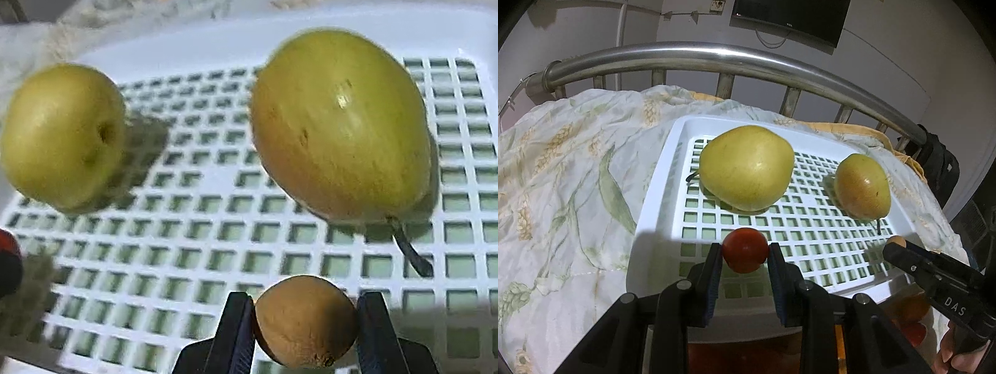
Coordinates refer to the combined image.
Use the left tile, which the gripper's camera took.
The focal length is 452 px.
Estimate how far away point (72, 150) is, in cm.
18.4
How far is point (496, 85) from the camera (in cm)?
22.4
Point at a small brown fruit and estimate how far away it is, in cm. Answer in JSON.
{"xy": [305, 319], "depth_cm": 11.2}
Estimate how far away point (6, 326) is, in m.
0.173
